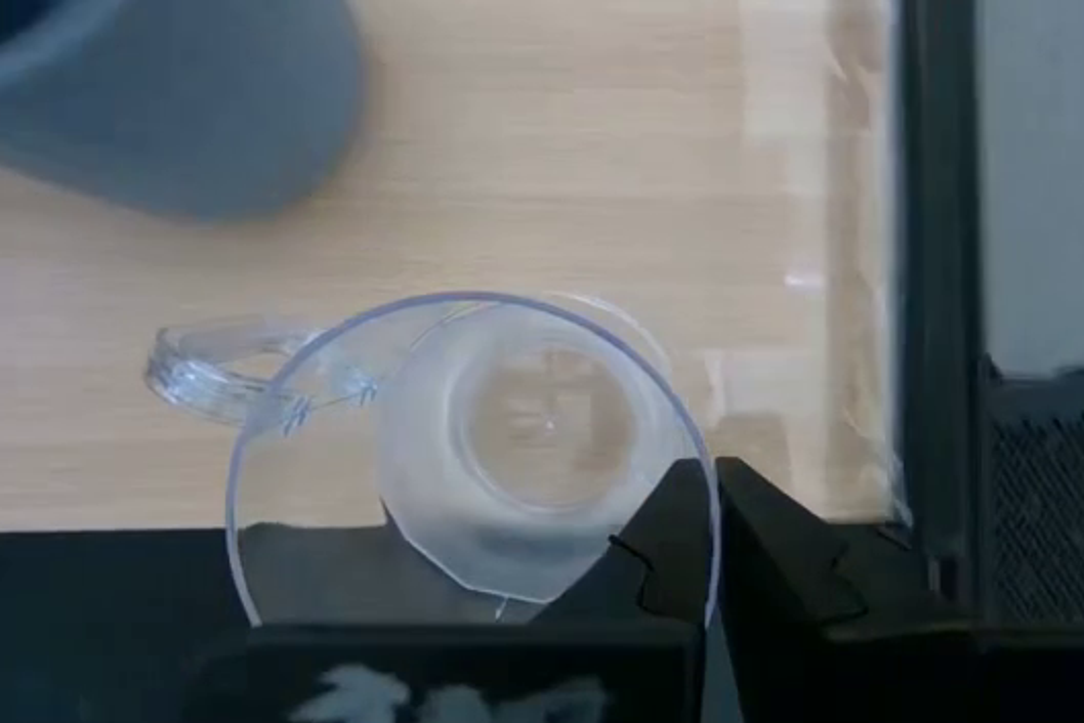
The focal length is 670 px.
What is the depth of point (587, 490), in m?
0.175
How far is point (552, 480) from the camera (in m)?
0.175
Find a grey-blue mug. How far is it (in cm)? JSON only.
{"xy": [173, 105], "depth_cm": 11.3}
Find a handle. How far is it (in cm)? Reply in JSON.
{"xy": [191, 379], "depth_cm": 17.7}
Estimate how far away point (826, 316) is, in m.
0.193
